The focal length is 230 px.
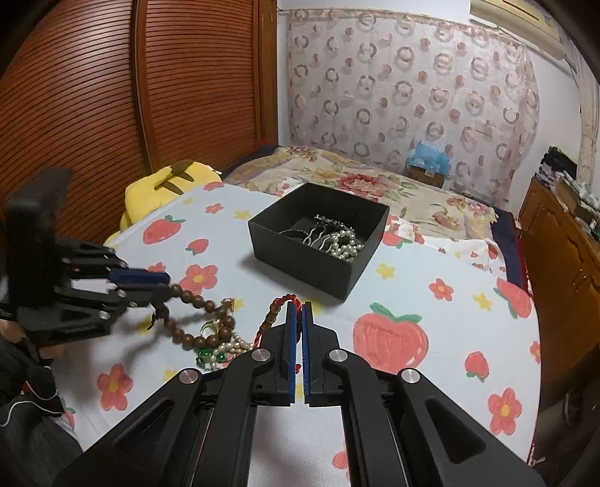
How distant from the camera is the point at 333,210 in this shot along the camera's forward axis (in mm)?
327

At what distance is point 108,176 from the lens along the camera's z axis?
632 mm

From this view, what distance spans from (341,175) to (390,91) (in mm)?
1093

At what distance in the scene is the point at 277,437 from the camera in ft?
0.452

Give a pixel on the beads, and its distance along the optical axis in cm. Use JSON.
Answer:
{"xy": [200, 304], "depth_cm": 20.6}

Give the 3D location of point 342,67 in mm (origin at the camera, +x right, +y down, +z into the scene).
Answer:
(380, -1624, 1513)

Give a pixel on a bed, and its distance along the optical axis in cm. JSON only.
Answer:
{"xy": [356, 176], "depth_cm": 120.7}

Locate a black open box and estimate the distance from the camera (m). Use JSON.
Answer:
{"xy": [319, 240], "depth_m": 0.305}

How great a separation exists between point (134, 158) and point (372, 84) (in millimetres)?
1849

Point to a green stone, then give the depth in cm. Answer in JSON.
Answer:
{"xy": [221, 357], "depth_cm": 18.8}

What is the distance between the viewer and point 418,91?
135.5 centimetres

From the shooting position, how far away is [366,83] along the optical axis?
1.526 meters

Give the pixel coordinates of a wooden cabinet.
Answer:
(563, 240)

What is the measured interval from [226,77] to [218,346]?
1.224 meters

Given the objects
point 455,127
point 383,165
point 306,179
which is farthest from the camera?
point 383,165

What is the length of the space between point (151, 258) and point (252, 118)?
1.185 meters

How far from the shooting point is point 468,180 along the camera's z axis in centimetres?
151.4

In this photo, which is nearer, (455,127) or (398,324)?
(398,324)

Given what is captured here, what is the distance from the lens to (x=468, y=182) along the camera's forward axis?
1.521m

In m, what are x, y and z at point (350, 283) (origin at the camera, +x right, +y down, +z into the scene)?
(0.051, 0.031, 0.227)

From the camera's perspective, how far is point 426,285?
25.1 cm

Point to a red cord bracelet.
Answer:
(276, 309)

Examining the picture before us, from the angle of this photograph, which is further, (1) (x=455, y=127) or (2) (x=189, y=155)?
(1) (x=455, y=127)
